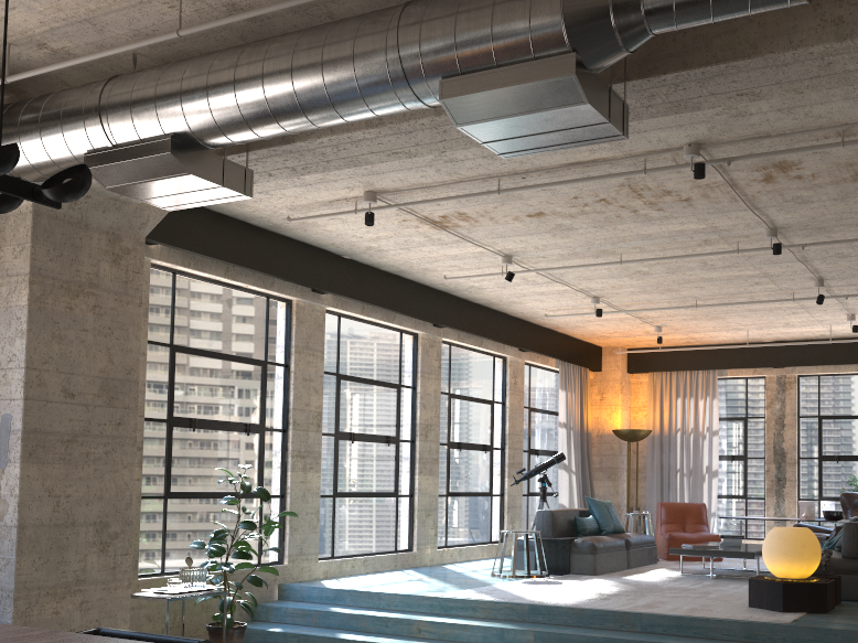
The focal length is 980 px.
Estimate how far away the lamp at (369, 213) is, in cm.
761.1
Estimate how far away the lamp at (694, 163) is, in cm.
640.2
